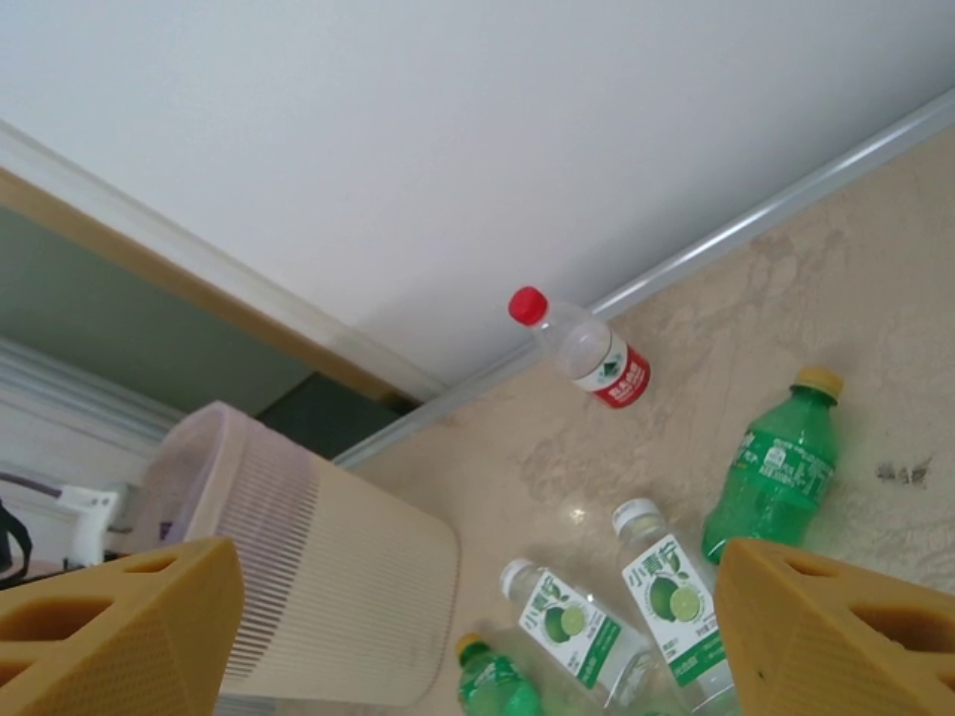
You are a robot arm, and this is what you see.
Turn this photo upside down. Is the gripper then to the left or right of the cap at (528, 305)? Right
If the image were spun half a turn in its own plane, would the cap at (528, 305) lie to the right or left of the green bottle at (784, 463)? Right
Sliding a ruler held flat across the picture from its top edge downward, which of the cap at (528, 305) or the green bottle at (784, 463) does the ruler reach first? The cap
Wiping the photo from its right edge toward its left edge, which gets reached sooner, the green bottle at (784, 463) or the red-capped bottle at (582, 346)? The green bottle
